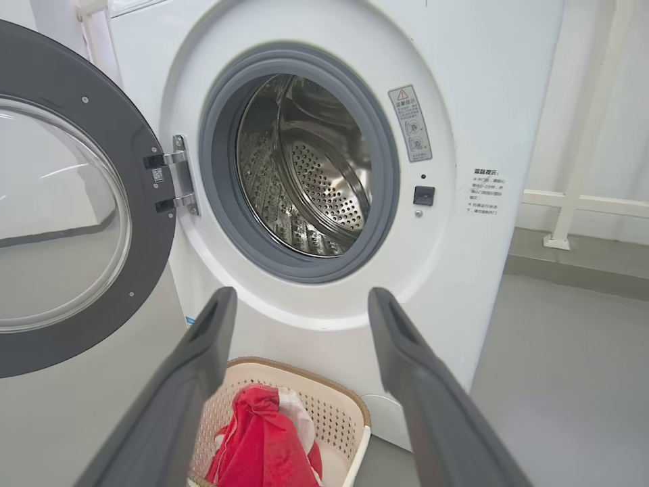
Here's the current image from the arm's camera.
Seen from the camera, pixel [26, 85] lies at a depth of 35cm.
Seen from the camera, pixel [248, 371] lies at a depth of 60cm.
Seen from the camera, pixel [420, 266] lies at a depth of 43cm.
